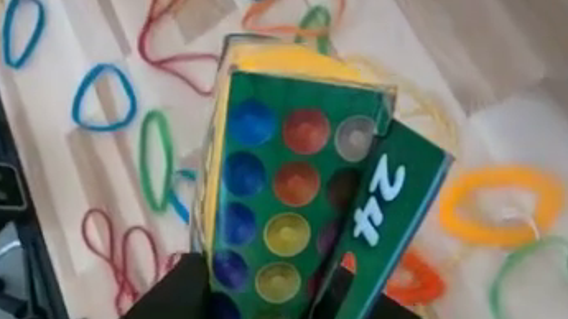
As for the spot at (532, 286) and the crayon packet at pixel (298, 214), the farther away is the spot at (532, 286).
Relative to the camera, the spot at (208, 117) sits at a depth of 38 centimetres.
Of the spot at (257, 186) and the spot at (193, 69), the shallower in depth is the spot at (257, 186).
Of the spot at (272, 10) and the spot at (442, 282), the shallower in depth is the spot at (442, 282).
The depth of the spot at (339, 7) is 35 centimetres.
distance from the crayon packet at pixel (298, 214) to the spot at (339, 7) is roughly 29 centimetres
